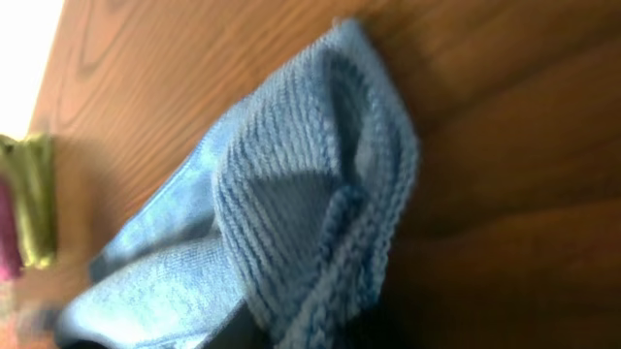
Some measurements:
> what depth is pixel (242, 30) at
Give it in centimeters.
Approximately 12.9 centimeters.
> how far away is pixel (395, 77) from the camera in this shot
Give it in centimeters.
The depth is 8.5 centimeters.
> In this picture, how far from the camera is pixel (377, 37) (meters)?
The camera is 0.089 meters from pixel (377, 37).
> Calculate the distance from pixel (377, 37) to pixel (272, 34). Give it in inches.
About 1.8 inches, straight-line.
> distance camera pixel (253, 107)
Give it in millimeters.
About 97 millimeters.
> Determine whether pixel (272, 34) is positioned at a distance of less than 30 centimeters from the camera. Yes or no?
yes
